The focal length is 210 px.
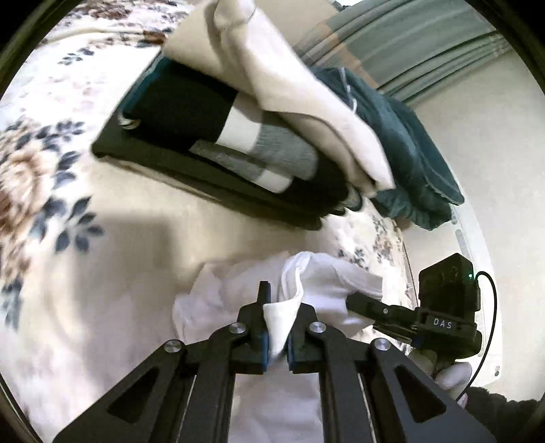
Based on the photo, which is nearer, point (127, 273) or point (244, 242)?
point (127, 273)

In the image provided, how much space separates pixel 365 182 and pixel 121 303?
1.015 feet

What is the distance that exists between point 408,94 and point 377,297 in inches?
64.37

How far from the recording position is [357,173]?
9.41 inches

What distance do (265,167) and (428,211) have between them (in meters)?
0.86

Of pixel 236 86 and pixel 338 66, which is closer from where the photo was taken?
pixel 236 86

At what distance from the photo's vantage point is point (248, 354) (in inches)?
2.69

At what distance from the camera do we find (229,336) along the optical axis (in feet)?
0.24

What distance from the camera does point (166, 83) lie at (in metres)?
0.12

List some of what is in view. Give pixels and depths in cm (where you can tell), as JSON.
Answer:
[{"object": "small white cotton garment", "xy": [317, 283]}, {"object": "cream floral blanket", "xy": [102, 256], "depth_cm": 13.9}]

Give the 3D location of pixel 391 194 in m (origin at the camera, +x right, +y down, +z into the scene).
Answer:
(0.422, -0.129, 0.651)

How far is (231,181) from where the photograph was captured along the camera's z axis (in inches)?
8.23

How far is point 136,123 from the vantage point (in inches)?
5.19

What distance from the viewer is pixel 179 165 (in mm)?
178

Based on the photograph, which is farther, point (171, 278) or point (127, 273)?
point (171, 278)

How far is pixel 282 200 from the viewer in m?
0.25

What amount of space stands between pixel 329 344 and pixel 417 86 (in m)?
1.75

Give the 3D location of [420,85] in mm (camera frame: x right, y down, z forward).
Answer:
(1078, -1059, 939)
